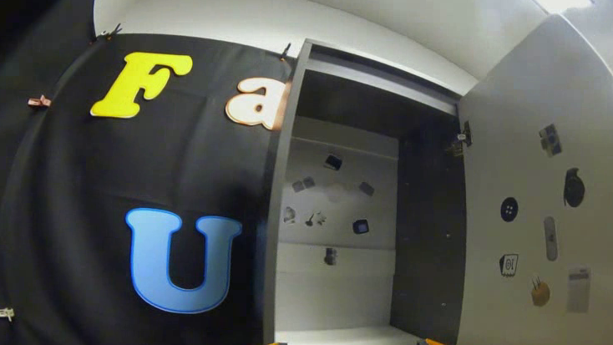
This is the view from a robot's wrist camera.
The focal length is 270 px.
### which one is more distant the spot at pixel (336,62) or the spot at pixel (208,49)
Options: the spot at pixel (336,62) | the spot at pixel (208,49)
the spot at pixel (208,49)

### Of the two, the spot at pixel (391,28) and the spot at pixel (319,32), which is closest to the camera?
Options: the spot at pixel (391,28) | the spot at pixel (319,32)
the spot at pixel (319,32)

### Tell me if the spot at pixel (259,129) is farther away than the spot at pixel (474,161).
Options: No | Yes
Yes

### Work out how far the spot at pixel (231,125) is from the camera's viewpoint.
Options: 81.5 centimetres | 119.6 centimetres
81.5 centimetres

